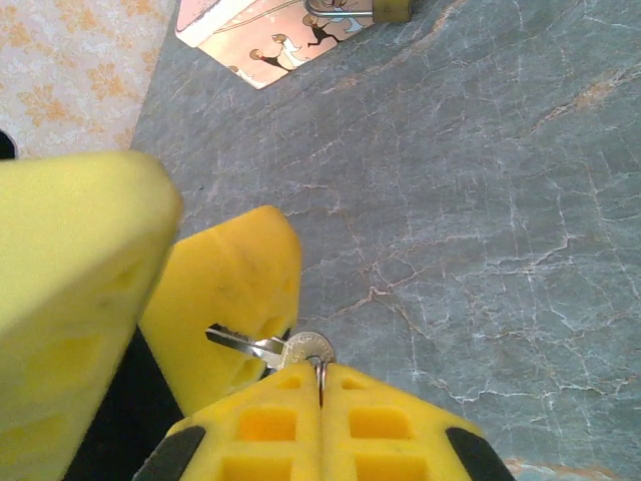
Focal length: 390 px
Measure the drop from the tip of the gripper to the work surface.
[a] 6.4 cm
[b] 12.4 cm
b
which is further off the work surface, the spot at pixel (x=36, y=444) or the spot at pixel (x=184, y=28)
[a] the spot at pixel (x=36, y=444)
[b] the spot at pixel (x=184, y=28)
a
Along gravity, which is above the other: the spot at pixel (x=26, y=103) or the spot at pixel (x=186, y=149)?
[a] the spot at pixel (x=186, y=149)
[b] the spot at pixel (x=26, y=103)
b
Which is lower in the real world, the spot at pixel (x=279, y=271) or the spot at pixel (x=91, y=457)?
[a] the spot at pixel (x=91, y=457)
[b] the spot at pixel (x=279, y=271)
b
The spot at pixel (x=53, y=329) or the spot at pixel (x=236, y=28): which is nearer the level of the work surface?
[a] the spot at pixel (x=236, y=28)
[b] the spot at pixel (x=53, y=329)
a
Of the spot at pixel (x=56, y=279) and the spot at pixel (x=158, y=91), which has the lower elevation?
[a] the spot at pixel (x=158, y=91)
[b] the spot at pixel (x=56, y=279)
a
